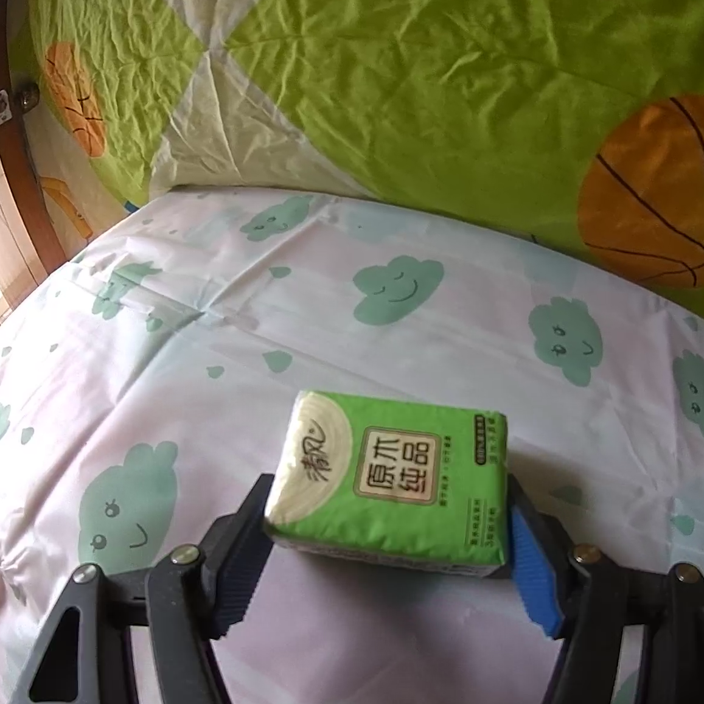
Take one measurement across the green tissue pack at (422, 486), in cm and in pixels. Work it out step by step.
Actual size ≈ 6.5 cm
Edge pixels: (277, 469), (505, 496)
Size in the image = √((505 − 277)² + (496 − 469)²) = 230 px
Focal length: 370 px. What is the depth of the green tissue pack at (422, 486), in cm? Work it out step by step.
Distance from the camera = focal length × actual size ÷ size in the image = 370 × 6.5 ÷ 230 = 10.5 cm
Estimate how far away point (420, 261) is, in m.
0.216
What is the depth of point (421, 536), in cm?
9.0
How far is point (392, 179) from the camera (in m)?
0.218
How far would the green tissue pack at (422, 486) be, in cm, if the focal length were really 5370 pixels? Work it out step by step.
Distance from the camera = focal length × actual size ÷ size in the image = 5370 × 6.5 ÷ 230 = 151.8 cm
